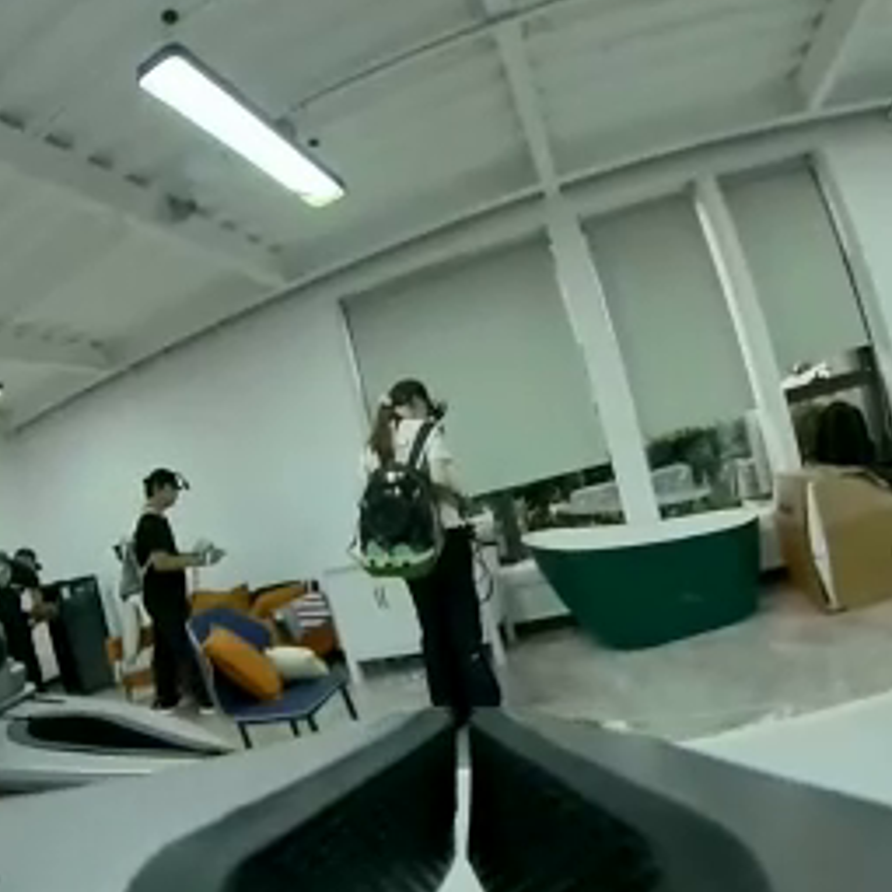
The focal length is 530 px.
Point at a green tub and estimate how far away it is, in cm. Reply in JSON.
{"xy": [676, 578], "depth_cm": 240.8}
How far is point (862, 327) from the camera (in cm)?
281.5
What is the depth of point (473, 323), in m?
3.376
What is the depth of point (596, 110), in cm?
258.8
